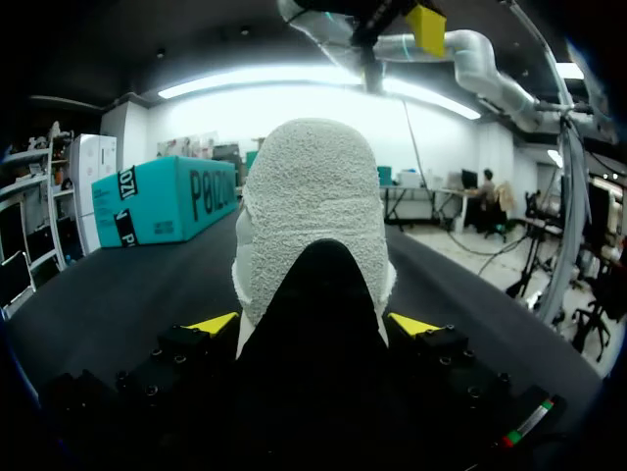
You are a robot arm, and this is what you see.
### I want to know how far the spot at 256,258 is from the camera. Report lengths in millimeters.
around 91 millimeters

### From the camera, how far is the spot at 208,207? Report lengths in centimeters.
around 43.0 centimeters

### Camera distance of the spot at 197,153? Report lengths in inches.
around 107.0 inches

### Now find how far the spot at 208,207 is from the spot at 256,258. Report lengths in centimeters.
around 41.3 centimeters

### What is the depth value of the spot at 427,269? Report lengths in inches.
around 8.4 inches

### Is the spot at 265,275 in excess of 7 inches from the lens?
nope

